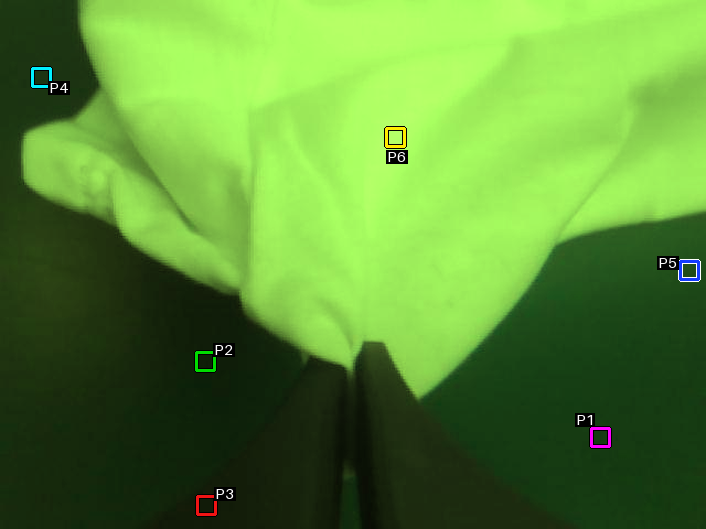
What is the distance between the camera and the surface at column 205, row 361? 189 millimeters
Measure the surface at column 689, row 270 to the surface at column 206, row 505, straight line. 198 millimeters
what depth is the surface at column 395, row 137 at 172 millimeters
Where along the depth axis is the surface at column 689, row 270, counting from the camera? 201 millimeters
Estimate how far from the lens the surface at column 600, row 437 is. 209 millimeters
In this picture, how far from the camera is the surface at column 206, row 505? 62 millimeters
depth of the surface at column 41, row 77 169 millimeters
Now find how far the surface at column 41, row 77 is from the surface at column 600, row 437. 230 millimeters
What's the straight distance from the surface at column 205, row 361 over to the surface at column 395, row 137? 100 millimeters
